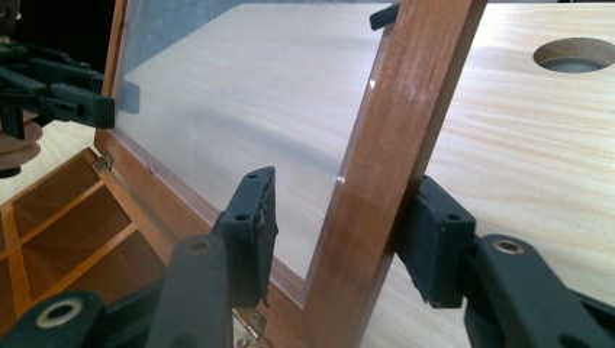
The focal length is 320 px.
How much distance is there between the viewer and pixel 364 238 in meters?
0.085

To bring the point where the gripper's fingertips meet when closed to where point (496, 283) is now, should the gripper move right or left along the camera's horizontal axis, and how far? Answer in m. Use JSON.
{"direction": "right", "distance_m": 0.026}

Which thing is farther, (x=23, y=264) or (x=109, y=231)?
(x=109, y=231)

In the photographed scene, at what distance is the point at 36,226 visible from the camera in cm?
19.6

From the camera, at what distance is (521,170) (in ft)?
0.594

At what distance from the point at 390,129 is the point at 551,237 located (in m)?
0.128

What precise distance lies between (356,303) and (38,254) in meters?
0.207

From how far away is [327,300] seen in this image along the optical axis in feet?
0.285

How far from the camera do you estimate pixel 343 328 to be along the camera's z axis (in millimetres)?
84

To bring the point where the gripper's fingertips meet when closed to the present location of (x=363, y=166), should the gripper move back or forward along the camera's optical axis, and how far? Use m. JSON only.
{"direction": "back", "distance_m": 0.027}

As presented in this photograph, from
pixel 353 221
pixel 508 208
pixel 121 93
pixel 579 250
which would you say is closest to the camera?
pixel 353 221

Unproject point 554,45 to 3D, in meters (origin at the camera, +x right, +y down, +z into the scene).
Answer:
(0.197, -0.102, 0.249)

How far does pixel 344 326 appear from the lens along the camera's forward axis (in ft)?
0.276

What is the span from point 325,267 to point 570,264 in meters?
0.126

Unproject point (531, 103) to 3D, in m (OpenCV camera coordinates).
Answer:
(0.154, -0.048, 0.214)

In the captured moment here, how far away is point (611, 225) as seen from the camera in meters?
0.148

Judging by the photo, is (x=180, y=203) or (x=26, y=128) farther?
(x=26, y=128)

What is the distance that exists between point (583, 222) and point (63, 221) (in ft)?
0.960

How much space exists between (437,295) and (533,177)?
0.142m

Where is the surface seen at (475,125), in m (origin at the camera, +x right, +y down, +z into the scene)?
(0.115, -0.033, 0.216)

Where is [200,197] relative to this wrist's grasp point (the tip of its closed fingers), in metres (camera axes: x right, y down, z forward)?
(-0.066, 0.007, 0.057)

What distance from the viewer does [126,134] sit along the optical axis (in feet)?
0.749

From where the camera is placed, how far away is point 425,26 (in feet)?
0.245

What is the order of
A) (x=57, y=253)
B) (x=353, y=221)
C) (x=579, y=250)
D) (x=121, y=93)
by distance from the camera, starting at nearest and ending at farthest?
(x=353, y=221) < (x=579, y=250) < (x=57, y=253) < (x=121, y=93)

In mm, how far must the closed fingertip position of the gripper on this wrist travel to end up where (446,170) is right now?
115

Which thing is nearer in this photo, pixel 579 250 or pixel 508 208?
pixel 579 250

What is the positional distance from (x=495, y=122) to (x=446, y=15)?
0.169 meters
